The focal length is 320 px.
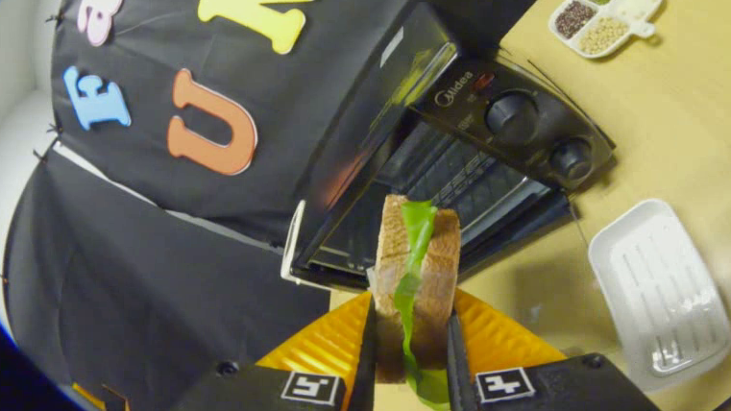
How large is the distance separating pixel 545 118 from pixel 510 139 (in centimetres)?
3.4

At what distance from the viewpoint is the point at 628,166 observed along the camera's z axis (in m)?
0.203

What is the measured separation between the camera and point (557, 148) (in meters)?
0.206

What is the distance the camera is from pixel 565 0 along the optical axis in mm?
277

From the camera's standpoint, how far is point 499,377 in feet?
0.219

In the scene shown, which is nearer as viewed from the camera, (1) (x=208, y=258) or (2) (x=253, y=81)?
(2) (x=253, y=81)

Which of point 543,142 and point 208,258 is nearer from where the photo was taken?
point 543,142

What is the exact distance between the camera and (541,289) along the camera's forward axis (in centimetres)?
27.9

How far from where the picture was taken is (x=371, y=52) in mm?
543

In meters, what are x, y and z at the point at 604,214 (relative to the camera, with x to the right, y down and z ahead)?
(0.220, 0.018, 0.222)

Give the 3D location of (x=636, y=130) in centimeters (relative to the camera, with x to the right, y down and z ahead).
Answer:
(25.4, -7.2, 19.6)

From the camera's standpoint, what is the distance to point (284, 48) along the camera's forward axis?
557 millimetres

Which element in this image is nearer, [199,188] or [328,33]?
[328,33]

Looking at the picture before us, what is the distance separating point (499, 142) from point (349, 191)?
13.1 centimetres

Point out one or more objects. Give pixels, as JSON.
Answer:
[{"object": "oven", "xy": [459, 134]}, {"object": "empty white tray", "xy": [659, 287]}]

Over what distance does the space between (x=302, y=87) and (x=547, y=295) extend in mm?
627

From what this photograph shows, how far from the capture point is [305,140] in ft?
2.342

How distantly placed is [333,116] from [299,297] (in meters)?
0.588
